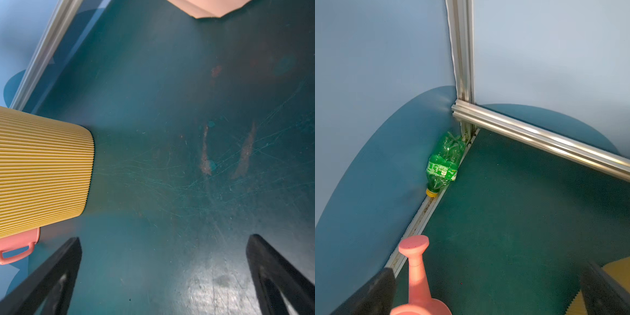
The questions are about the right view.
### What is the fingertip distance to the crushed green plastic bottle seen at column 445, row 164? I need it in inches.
approx. 13.4 in

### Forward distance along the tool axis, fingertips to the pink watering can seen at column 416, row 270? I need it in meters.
approx. 0.111 m

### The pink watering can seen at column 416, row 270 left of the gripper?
yes

